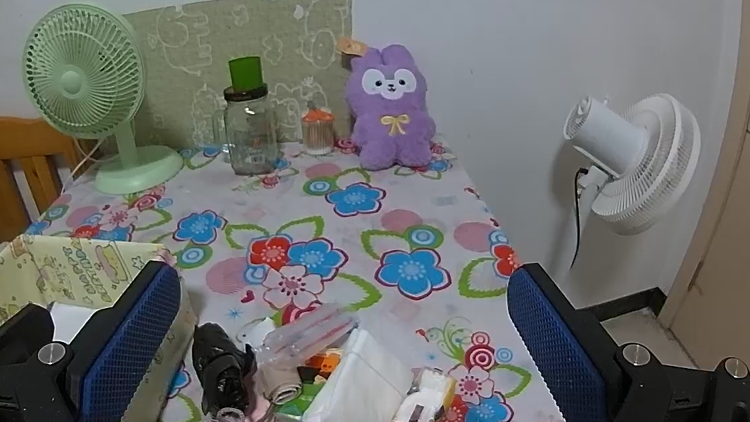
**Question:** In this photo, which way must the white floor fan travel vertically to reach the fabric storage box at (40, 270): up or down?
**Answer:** down

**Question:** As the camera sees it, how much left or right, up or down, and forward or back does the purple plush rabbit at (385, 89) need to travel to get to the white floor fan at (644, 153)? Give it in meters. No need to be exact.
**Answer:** right: 0.49 / down: 0.10 / back: 0.06

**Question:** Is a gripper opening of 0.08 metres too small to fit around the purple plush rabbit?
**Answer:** yes

